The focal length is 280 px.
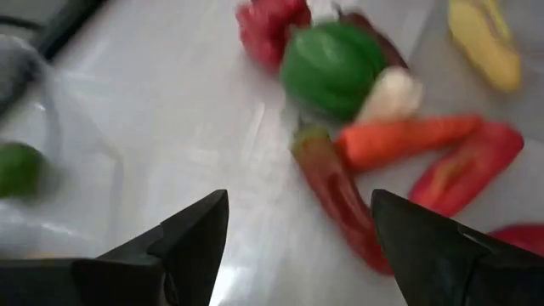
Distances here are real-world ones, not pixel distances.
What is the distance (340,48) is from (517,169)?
190mm

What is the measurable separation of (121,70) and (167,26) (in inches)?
3.19

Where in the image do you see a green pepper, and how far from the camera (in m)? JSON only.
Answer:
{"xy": [331, 69], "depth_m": 0.216}

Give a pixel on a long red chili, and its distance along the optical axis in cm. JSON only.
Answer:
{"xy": [341, 200], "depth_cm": 20.0}

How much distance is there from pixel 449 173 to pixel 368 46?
4.73 inches

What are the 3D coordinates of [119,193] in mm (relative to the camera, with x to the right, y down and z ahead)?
(-136, 33, 240)

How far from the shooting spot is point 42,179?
23.1 centimetres

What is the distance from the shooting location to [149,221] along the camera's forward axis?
0.228m

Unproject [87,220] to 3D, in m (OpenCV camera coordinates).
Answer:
(-0.156, 0.054, 0.229)

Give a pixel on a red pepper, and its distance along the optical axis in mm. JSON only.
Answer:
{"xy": [467, 166], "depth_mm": 208}

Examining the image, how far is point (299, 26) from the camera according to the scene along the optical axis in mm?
256

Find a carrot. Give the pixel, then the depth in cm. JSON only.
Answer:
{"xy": [408, 135], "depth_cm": 22.4}

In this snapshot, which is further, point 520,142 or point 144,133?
point 144,133

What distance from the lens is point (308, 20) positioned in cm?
25.9

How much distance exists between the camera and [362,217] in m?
0.193

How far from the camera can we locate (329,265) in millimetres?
209

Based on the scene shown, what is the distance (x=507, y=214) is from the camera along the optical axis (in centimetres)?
22.3

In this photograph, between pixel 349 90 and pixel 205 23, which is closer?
pixel 349 90

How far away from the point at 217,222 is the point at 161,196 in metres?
0.168

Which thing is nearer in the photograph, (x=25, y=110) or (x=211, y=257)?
(x=211, y=257)

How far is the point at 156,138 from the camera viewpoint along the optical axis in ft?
0.868
